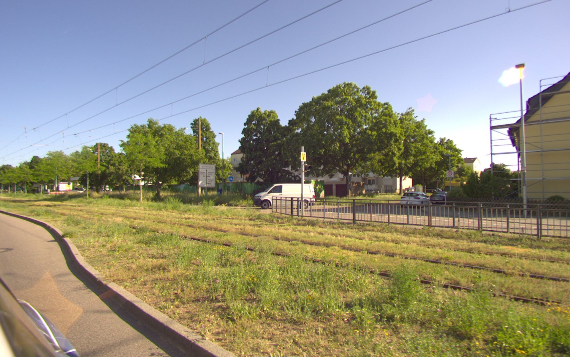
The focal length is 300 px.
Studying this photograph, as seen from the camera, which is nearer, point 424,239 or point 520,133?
point 424,239

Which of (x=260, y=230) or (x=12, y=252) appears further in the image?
(x=260, y=230)

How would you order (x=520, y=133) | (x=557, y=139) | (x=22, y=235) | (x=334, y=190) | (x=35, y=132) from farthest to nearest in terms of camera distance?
(x=334, y=190), (x=35, y=132), (x=520, y=133), (x=557, y=139), (x=22, y=235)

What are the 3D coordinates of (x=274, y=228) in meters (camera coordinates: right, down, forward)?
(-0.24, 2.00, 11.85)

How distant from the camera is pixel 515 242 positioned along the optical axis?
820 cm

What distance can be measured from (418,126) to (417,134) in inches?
82.7

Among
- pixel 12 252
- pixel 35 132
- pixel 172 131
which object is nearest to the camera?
pixel 12 252

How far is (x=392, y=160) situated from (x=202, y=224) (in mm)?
22407

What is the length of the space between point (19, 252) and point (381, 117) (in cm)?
2971

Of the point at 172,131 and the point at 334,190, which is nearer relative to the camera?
the point at 172,131

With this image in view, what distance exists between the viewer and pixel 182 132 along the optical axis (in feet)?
128

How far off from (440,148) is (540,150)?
32.8 meters

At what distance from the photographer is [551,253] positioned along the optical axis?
22.1 ft

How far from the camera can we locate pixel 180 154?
3860cm

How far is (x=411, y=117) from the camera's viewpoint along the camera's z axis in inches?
1914

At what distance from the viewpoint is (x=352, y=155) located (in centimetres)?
3360

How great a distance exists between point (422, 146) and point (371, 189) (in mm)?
26639

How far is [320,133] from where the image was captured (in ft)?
97.4

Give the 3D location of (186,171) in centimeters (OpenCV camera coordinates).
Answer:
(-1251, -79, 3948)

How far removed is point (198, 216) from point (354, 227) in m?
10.2

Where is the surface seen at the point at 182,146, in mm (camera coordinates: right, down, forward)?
(-12944, -3937, 39089)

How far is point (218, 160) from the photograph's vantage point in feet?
151

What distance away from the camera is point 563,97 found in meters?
21.7
